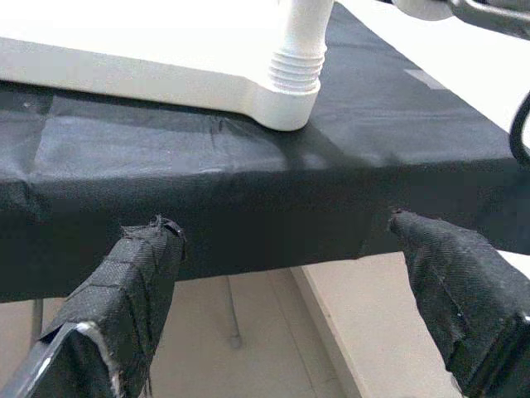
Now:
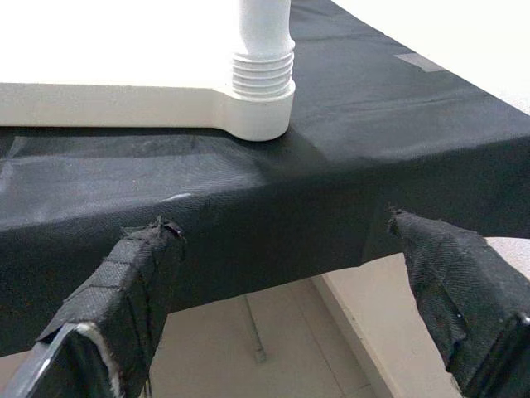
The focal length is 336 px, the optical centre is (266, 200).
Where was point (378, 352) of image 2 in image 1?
[350, 347]
